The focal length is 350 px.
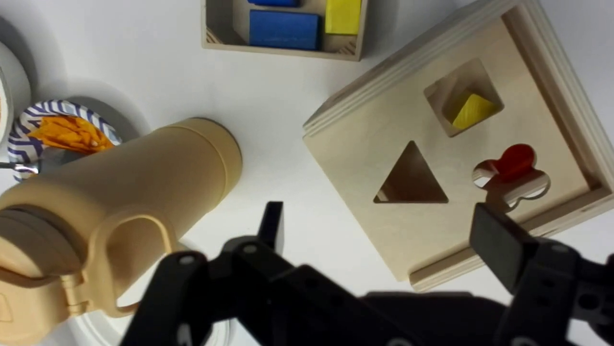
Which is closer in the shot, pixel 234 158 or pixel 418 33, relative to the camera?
pixel 418 33

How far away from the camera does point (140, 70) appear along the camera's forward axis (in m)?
0.372

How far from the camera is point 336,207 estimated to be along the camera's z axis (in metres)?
0.392

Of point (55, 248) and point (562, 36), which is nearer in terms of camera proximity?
point (55, 248)

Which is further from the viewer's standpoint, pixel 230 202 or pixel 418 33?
pixel 230 202

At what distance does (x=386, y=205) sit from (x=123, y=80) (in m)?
0.314

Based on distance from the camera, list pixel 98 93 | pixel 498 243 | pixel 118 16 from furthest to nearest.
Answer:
pixel 98 93, pixel 118 16, pixel 498 243

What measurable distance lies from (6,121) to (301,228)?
318mm

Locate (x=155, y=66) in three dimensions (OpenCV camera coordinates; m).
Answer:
(-0.161, -0.113, 0.368)

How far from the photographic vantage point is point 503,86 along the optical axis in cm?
20.1

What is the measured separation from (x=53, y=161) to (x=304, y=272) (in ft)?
1.366

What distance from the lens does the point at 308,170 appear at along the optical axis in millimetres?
382

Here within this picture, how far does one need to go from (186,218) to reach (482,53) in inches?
9.10

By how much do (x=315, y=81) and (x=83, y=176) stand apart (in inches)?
8.59

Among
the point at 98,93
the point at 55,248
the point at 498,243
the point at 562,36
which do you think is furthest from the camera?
the point at 98,93

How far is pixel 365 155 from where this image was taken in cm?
23.0

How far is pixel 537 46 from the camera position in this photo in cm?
18.1

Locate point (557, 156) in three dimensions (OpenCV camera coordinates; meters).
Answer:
(0.145, -0.011, 0.207)

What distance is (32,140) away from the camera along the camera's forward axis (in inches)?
15.45

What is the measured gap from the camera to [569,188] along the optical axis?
21.1 centimetres

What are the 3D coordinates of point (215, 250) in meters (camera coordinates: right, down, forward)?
(-0.116, 0.093, 0.433)

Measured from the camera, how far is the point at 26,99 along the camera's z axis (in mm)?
380

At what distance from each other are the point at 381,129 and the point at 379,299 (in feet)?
0.475
